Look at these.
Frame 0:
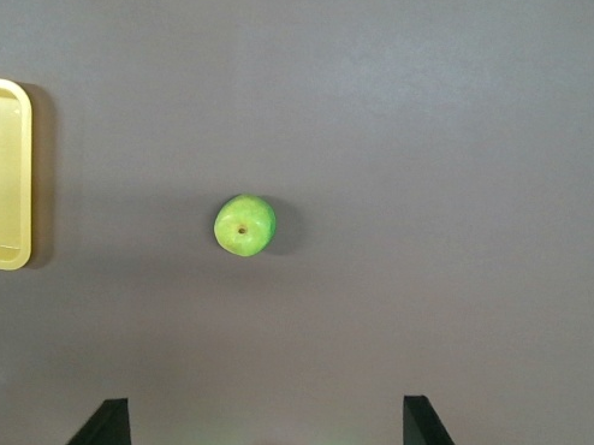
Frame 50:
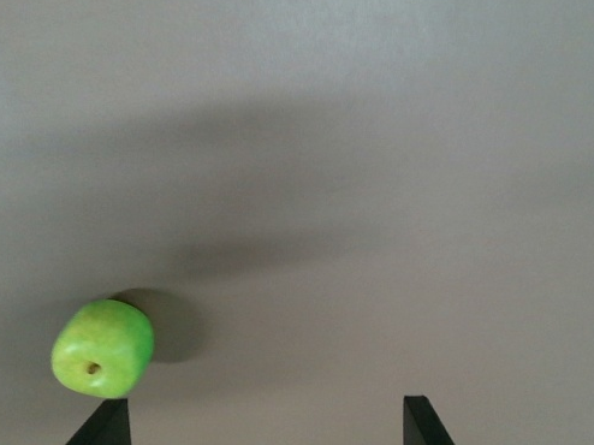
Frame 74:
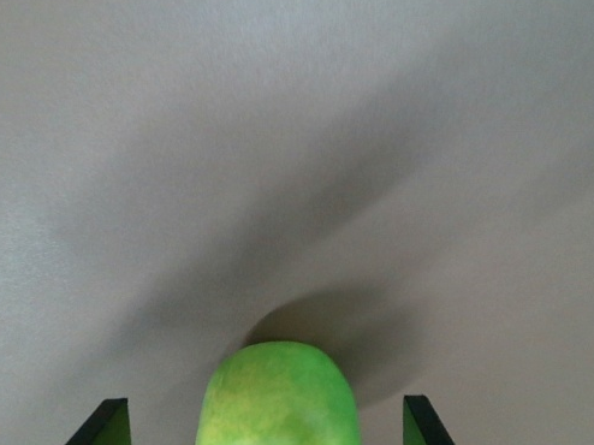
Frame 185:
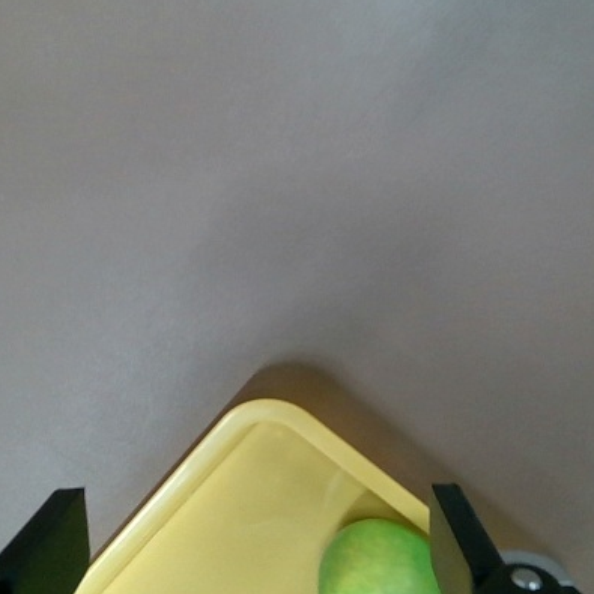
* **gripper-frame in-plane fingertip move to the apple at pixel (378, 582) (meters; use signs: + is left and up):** -0.058, -0.128
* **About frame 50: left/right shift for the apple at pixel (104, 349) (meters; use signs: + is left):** 0.145
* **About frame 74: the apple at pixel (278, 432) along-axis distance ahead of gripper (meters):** 0.030
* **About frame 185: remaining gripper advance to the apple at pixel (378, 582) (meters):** 0.150
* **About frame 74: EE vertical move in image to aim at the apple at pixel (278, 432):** down
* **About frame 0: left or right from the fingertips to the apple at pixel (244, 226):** left
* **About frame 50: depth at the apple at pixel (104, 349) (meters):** 0.377
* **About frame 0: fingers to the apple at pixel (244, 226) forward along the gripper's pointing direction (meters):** 0.440
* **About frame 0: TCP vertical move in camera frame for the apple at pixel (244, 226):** up
